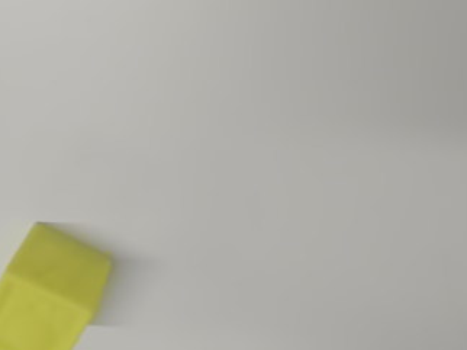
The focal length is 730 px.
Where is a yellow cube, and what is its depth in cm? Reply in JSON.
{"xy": [44, 302], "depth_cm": 41.5}
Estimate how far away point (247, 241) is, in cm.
46.0
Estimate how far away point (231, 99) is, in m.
0.429
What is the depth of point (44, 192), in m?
0.450
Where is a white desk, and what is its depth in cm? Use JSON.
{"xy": [341, 34], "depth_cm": 41.5}
